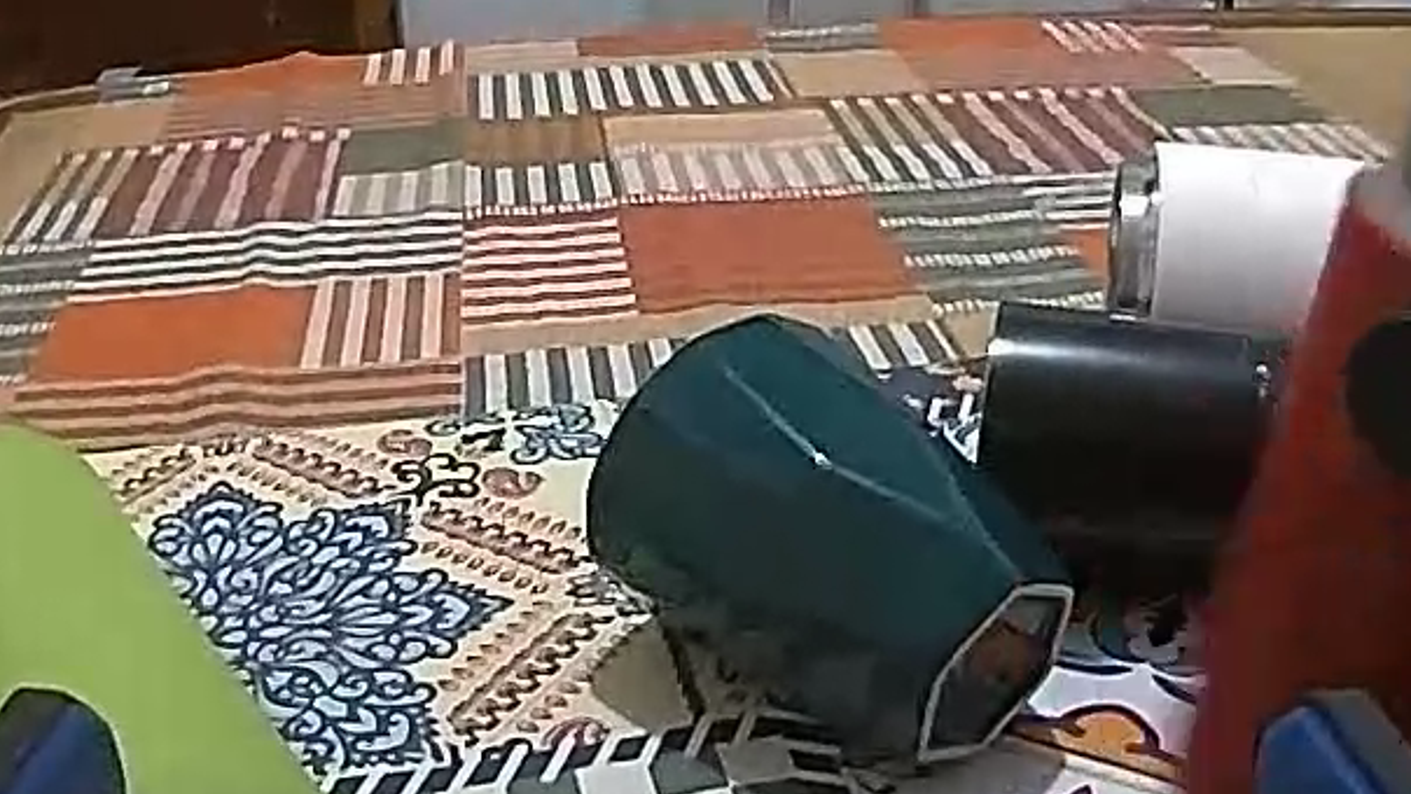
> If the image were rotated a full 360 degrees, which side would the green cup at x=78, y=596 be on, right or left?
left
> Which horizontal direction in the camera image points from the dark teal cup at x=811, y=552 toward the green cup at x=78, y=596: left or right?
left
